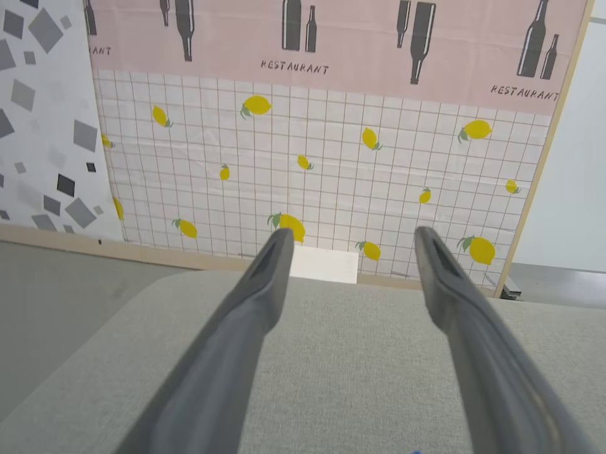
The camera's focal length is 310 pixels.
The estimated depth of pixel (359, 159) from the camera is 33.4 inches.
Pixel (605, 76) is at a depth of 30.5 inches.
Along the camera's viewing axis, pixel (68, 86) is 36.2 inches out.
